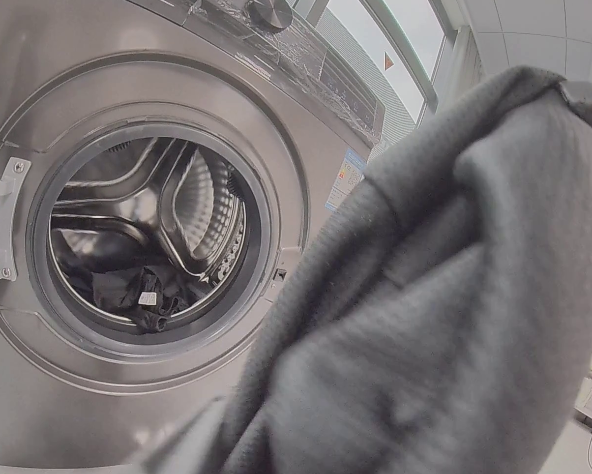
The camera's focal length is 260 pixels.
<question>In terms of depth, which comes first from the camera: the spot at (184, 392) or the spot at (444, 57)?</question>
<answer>The spot at (184, 392).</answer>
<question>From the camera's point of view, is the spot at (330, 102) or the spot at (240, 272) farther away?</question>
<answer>The spot at (240, 272).</answer>
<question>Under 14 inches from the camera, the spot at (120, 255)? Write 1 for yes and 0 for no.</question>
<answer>0</answer>
